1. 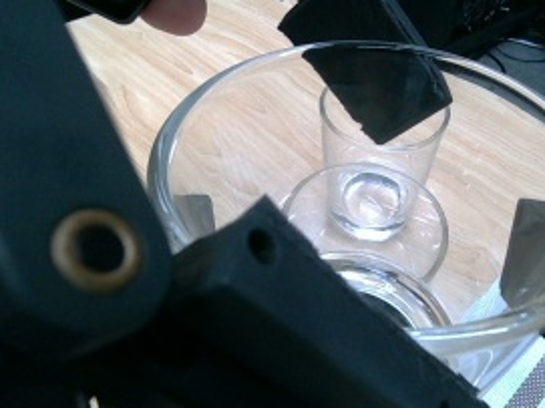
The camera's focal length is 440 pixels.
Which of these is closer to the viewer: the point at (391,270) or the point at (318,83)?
The point at (318,83).

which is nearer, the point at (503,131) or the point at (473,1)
The point at (503,131).

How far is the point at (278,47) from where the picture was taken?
17.7 inches.

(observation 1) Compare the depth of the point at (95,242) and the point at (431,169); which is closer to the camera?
The point at (95,242).

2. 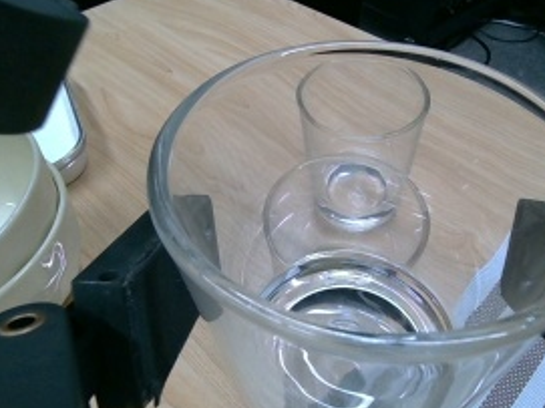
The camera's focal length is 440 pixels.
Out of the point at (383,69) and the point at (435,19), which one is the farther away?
The point at (435,19).

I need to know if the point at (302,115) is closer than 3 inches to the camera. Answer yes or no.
No.

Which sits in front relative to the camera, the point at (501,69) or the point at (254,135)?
The point at (254,135).

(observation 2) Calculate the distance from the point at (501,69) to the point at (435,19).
11.6 inches.

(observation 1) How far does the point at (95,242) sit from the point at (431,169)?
3.5 inches.

